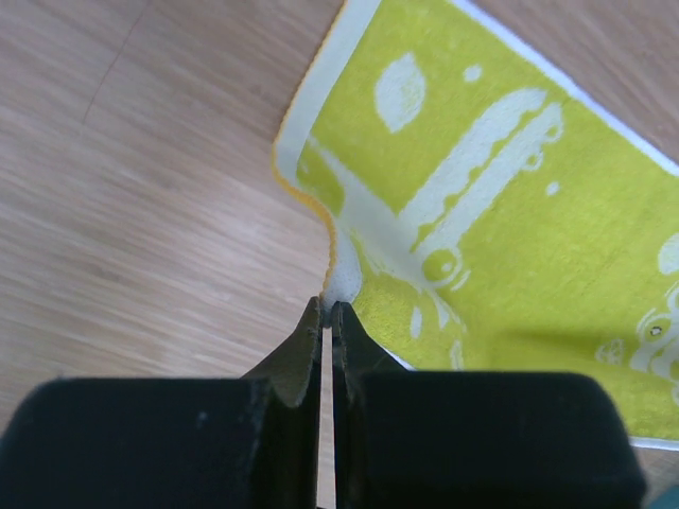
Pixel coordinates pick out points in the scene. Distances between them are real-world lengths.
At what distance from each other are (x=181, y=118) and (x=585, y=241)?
0.280 m

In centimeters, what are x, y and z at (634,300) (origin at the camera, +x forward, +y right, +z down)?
(33.6, 24.0, 3.6)

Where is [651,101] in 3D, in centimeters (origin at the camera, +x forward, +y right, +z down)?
(26.0, 19.6, -9.8)

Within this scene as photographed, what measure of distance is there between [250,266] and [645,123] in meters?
0.270

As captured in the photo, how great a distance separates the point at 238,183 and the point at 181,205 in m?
0.034

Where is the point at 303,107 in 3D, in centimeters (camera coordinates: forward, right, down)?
(22.4, -2.0, -8.1)

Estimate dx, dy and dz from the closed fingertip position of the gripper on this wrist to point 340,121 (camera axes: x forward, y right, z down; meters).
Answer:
(0.082, 0.003, -0.093)

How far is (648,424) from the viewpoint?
0.399 meters

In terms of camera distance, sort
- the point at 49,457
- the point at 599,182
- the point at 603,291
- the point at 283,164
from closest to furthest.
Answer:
the point at 49,457
the point at 283,164
the point at 599,182
the point at 603,291

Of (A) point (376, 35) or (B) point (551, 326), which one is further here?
(B) point (551, 326)

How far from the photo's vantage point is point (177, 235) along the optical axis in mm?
243

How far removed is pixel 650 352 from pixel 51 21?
48.7 centimetres

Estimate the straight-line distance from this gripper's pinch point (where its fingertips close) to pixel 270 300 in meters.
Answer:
0.133

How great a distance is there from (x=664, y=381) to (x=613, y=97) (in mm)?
286

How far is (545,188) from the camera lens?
0.898ft

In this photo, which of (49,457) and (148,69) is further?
(148,69)

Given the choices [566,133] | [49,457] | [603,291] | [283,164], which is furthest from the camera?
[603,291]

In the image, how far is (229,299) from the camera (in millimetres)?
269

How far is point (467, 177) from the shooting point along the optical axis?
0.853 feet

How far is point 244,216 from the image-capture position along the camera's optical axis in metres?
0.246

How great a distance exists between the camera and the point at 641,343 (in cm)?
36.0

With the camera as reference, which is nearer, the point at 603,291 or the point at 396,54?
the point at 396,54

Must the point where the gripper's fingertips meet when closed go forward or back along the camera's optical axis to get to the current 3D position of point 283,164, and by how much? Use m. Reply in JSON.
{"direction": "forward", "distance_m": 0.087}

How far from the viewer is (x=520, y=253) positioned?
294 mm

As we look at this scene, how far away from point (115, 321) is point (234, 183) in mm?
119

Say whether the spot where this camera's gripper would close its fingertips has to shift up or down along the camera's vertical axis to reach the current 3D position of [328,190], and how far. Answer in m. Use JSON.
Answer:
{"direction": "up", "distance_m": 0.058}

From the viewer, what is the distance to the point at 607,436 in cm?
3.1
